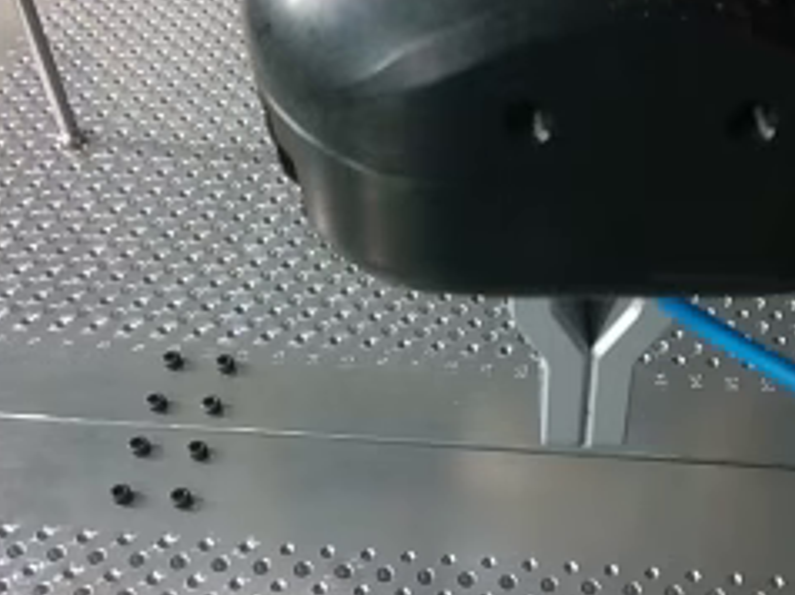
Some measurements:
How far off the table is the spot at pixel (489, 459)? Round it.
Approximately 0 inches.
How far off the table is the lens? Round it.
Approximately 17 inches.
